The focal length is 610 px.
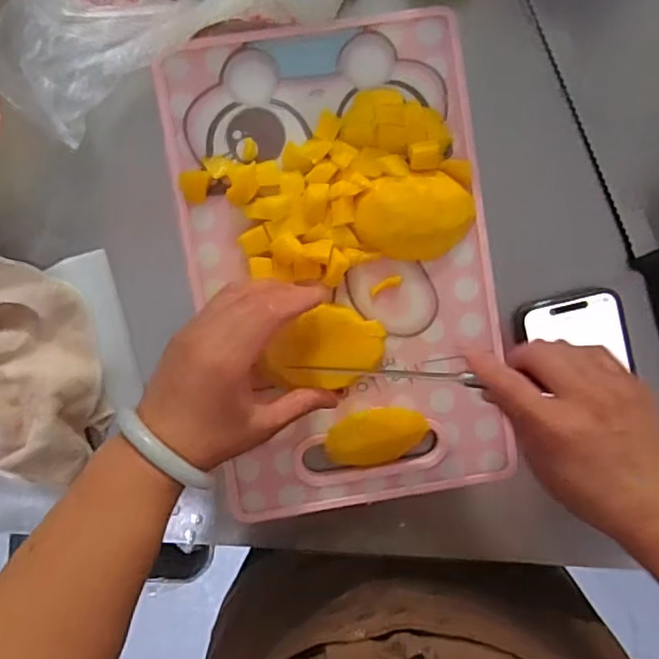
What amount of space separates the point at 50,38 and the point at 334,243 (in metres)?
0.23

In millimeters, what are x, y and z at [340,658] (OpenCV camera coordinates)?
(7, 219, 413)

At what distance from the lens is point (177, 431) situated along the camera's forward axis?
1.230 ft

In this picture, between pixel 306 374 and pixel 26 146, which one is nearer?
pixel 306 374

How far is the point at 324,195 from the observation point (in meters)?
0.43

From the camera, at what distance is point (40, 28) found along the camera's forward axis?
0.40m

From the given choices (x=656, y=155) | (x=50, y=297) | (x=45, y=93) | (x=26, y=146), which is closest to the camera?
(x=45, y=93)

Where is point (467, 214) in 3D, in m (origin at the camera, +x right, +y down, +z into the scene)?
(0.103, -0.085, 0.443)

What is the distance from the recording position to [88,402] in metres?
0.46

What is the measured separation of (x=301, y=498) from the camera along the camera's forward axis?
1.542ft

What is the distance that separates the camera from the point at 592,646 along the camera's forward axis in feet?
1.68

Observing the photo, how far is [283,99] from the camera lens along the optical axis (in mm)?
444

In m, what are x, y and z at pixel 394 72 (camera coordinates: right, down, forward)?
(0.049, -0.192, 0.444)

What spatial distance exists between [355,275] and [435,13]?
0.660 feet

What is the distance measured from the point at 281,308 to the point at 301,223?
8.4cm

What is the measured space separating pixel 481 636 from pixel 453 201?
0.31 m

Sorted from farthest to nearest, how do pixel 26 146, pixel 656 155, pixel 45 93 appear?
pixel 656 155
pixel 26 146
pixel 45 93

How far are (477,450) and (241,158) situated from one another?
0.939 feet

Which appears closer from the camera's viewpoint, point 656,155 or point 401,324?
point 401,324

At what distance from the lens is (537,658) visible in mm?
419

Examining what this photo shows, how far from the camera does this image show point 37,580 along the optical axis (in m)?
0.34

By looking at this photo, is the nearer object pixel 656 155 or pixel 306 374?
pixel 306 374

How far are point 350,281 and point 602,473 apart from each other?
0.705 ft
